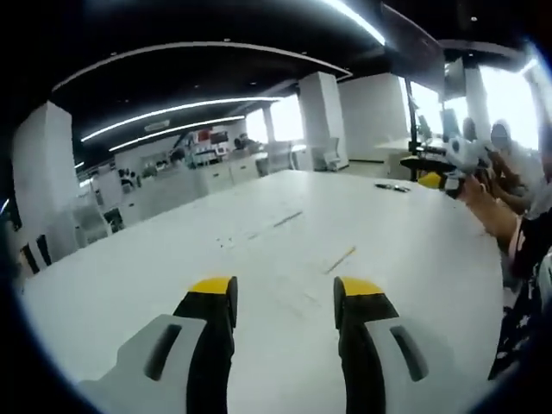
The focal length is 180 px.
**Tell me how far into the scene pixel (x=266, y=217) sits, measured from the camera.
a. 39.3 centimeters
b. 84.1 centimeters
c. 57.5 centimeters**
c. 57.5 centimeters

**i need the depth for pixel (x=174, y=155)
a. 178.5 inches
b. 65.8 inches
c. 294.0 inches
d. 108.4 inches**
a. 178.5 inches

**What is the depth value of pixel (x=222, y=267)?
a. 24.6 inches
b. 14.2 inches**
b. 14.2 inches

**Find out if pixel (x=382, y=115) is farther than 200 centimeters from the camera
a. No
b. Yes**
b. Yes

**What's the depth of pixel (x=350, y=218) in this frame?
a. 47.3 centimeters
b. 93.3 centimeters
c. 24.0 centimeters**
a. 47.3 centimeters

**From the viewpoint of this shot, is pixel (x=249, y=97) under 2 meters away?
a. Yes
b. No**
b. No

